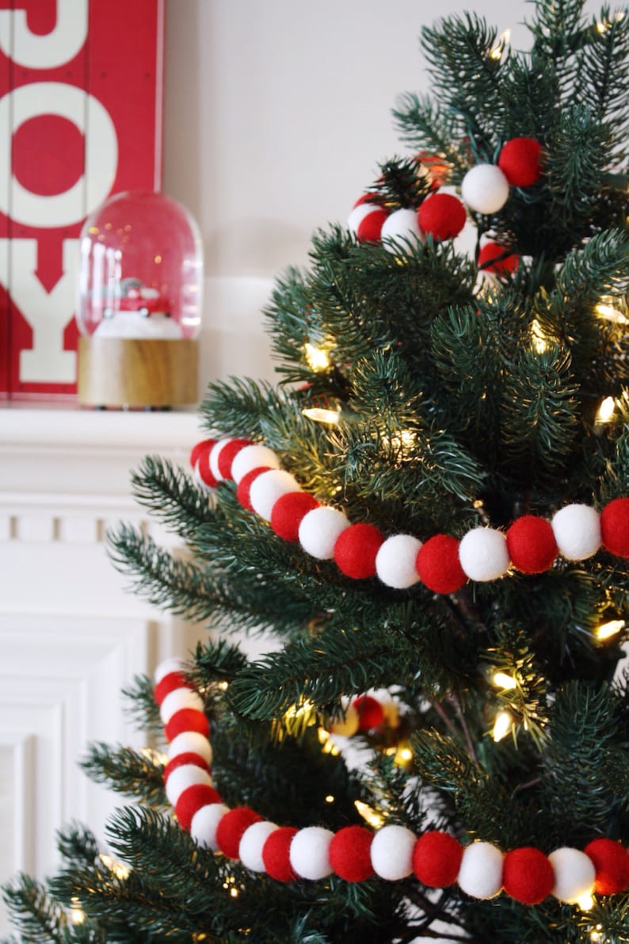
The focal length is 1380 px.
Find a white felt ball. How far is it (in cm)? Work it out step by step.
Location: (577, 532)
Opposite edges: (575, 505), (579, 559)
Size in pixels = sqrt((579 - 575)**2 + (559 - 505)**2) = 54 px
Actual size ~ 2.4 cm
Depth = focal length * actual size / size in pixels = 1380 * 2.4 / 54 = 61.3 cm
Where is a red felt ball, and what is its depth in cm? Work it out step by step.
Location: (531, 544)
Opposite edges: (526, 514), (535, 573)
Size in pixels = sqrt((535 - 526)**2 + (573 - 514)**2) = 60 px
Actual size ~ 2.6 cm
Depth = focal length * actual size / size in pixels = 1380 * 2.6 / 60 = 59.8 cm
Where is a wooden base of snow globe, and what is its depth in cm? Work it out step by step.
Location: (137, 372)
Opposite edges: (78, 371), (197, 373)
Size in pixels = sqrt((197 - 78)**2 + (373 - 371)**2) = 119 px
Actual size ~ 9.2 cm
Depth = focal length * actual size / size in pixels = 1380 * 9.2 / 119 = 106.7 cm
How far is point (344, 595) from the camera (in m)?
0.675
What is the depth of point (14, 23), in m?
1.160
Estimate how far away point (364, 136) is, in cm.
115.5
